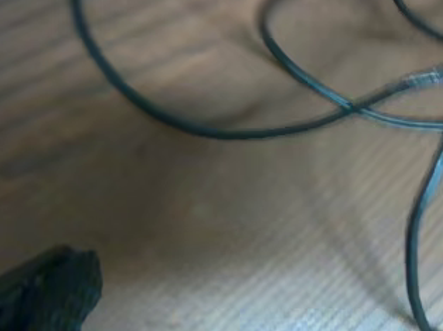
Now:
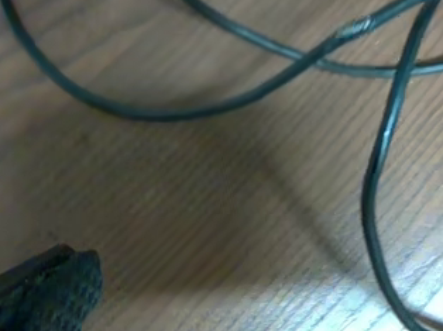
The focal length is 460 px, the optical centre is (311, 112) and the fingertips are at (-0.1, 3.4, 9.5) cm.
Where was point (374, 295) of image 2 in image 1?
[390, 320]
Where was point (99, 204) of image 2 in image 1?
[150, 213]
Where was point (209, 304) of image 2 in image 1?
[247, 317]
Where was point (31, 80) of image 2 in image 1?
[96, 88]
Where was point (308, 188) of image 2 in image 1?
[339, 218]
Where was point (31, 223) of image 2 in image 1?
[82, 226]
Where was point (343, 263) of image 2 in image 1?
[365, 289]
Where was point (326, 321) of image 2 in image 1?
out of view
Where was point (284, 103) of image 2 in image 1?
[324, 139]
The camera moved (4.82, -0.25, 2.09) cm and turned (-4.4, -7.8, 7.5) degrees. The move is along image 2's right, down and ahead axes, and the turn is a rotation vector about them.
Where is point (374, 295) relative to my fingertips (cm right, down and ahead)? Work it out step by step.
Same point in image 1: (390, 320)
Lens distortion: small
With the camera's turn undone = (390, 320) rotated by (4.4, 7.8, -7.5) degrees = (478, 269)
Shift in x = 478 - 374 = 104 px
Pixels from centre = 478 - 311 = 167 px
Depth = (focal length * move right - pixels from centre * move ahead) / shift = (460 * 4.82 - 167 * 2.09) / 104 = (2217.2 - 349.03) / 104 = 1868.17 / 104 = 18.0 cm
Right of the camera = (x - centre x) * depth / focal length = (374 - 311) * 18.0 / 460 = 2.5 cm
Down from the camera = (y - centre y) * depth / focal length = (295 - 112) * 18.0 / 460 = 7.2 cm
Offset = (right, down, depth) - fingertips = (2.5, 7.2, 18.0) - (-0.1, 3.4, 9.5) = (2.6, 3.8, 8.5) cm
Between the fingers? no
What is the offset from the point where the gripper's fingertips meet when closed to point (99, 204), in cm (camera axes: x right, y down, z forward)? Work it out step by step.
Same point in image 1: (150, 213)
Lens distortion: small
With the camera's turn undone = (150, 213) rotated by (4.4, 7.8, -7.5) degrees = (231, 189)
Shift in x = 231 - 99 = 132 px
Pixels from centre = 231 - 311 = -80 px
Depth = (focal length * move right - pixels from centre * move ahead) / shift = (460 * 4.82 - (-80) * 2.09) / 132 = (2217.2 - (-167.2)) / 132 = 2384.4 / 132 = 18.1 cm
Right of the camera = (x - centre x) * depth / focal length = (99 - 311) * 18.1 / 460 = -8.3 cm
Down from the camera = (y - centre y) * depth / focal length = (204 - 112) * 18.1 / 460 = 3.6 cm
Offset = (right, down, depth) - fingertips = (-8.3, 3.6, 18.1) - (-0.1, 3.4, 9.5) = (-8.2, 0.2, 8.6) cm
Between the fingers? no
